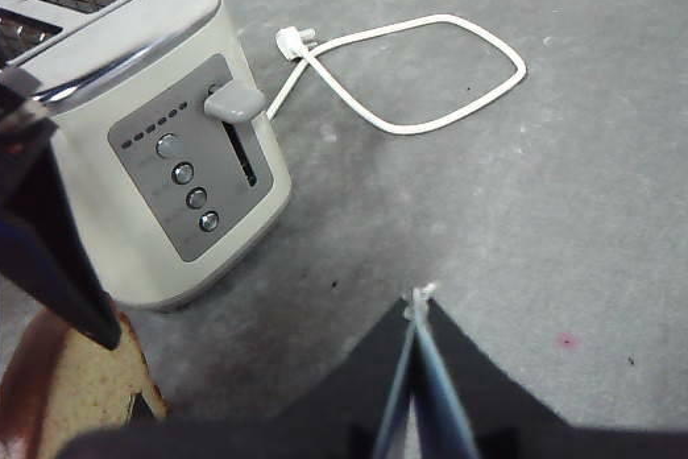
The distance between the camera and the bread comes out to 23 cm.
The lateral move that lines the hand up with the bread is 14 cm left.
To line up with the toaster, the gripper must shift left.
